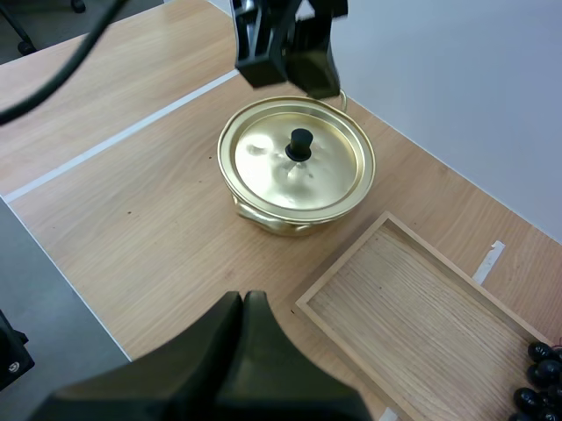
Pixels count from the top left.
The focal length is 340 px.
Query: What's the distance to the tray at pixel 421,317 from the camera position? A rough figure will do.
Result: 36 centimetres
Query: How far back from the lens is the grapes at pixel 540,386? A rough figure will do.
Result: 32 centimetres
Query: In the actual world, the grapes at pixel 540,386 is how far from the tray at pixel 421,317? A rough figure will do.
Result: 12 centimetres
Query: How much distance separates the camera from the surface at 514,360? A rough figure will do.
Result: 34 centimetres
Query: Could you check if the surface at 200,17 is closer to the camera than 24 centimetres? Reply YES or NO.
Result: NO
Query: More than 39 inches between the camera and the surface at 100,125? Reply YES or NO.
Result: NO
